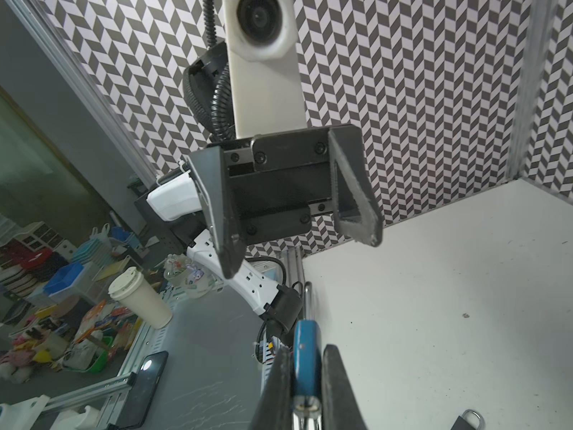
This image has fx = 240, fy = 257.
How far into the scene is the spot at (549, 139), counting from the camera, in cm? around 58.4 centimetres
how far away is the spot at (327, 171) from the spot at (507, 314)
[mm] around 523 millimetres
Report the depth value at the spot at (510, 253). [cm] around 52.4 centimetres
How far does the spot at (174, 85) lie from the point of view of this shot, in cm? around 57.2 centimetres
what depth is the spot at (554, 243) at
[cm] around 50.2 centimetres
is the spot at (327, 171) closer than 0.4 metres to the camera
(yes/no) yes
